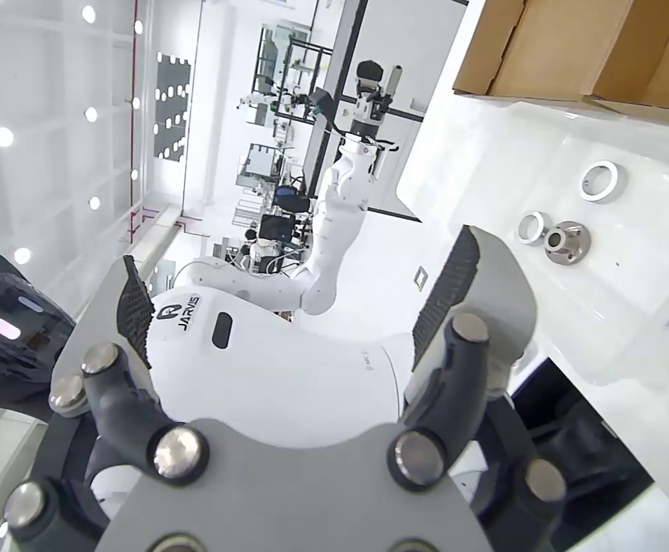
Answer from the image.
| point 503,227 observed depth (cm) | 53.5 |
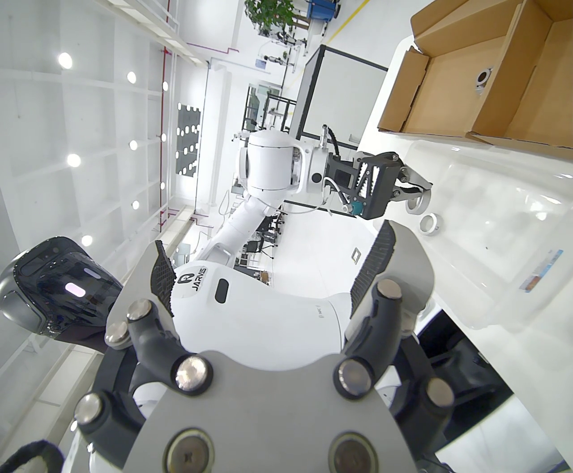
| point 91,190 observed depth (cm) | 394.1 |
